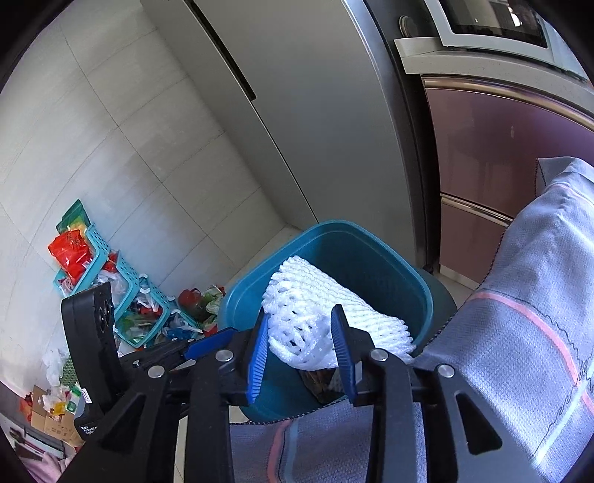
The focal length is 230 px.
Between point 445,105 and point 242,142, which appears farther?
point 242,142

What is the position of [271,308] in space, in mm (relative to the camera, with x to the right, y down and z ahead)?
(-18, 33, 148)

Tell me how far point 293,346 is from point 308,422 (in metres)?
0.053

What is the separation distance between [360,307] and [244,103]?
86.3cm

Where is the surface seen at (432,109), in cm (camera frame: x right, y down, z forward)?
(29.5, -32.7, 36.0)

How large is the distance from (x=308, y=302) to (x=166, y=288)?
1.316 metres

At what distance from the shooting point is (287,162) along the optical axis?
2.804 ft

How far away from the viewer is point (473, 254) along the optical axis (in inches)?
22.10

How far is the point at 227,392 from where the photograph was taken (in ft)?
0.201

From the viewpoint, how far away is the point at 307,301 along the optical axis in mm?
151

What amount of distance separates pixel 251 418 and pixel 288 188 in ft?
3.300

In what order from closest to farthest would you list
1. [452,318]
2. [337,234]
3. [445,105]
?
[452,318], [337,234], [445,105]

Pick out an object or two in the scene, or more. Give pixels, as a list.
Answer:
- white foam net sleeve (317, 298)

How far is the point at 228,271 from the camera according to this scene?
140.8 cm

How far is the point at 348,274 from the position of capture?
1.005 feet

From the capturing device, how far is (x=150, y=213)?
985 millimetres

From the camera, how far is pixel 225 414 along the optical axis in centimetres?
5.1

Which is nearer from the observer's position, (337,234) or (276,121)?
(337,234)
